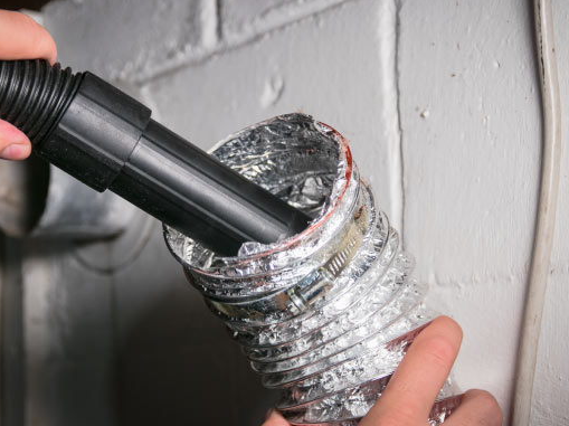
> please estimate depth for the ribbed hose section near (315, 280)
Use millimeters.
443 mm
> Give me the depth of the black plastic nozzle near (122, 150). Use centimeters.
42.4 cm
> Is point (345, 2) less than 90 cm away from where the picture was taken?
Yes
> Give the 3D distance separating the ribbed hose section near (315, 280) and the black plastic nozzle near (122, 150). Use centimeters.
11.6 cm
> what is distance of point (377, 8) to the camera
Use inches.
22.4 in
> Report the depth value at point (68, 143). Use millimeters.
420 mm
